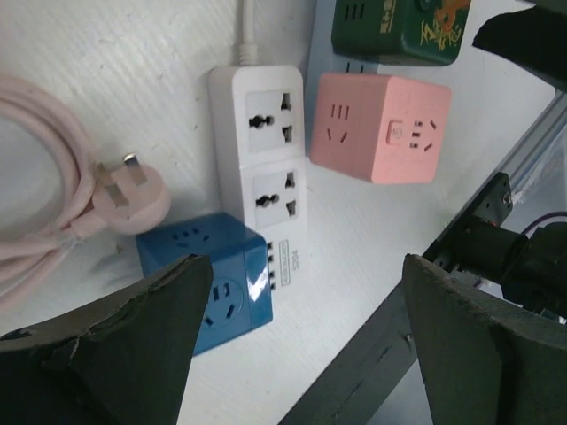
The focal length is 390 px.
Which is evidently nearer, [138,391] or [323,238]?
[138,391]

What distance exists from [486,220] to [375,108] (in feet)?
1.090

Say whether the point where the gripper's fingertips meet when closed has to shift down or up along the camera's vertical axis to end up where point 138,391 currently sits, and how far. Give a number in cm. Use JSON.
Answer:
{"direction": "down", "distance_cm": 2.3}

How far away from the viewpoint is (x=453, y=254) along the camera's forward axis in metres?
0.442

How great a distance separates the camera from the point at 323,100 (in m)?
0.236

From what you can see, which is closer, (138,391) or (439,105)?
(138,391)

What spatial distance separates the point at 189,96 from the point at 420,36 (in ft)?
0.439

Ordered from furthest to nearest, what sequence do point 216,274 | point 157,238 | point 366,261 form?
point 366,261
point 157,238
point 216,274

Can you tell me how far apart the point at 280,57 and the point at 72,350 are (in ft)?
0.752

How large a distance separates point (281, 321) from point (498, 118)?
32.9 centimetres

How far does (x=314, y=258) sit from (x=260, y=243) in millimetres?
113

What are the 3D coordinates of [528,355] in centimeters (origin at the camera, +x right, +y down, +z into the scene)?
(4.1, 2.4, 6.3)

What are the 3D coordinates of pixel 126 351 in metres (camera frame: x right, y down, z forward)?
(-0.035, 0.031, 0.087)

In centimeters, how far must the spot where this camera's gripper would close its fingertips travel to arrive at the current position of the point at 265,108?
11.5

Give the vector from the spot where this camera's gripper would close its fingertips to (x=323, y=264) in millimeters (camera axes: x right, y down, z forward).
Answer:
(28, 25, 183)

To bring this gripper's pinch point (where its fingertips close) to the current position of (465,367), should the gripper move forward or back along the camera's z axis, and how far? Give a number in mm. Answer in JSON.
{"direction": "back", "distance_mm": 61}

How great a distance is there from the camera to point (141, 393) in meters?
0.095

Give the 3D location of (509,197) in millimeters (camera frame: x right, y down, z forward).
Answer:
(293, -20, 486)

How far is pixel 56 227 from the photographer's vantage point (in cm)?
20.3

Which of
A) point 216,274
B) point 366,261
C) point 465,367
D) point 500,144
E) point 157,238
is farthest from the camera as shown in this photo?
point 500,144

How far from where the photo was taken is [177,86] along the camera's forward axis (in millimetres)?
227

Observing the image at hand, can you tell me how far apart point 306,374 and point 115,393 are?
306mm

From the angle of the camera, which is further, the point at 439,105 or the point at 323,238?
the point at 323,238

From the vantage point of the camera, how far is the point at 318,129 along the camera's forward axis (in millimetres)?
244

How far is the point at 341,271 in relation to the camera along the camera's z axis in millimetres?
347

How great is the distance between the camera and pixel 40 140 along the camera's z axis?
0.650 feet

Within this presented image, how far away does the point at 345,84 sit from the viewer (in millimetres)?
221
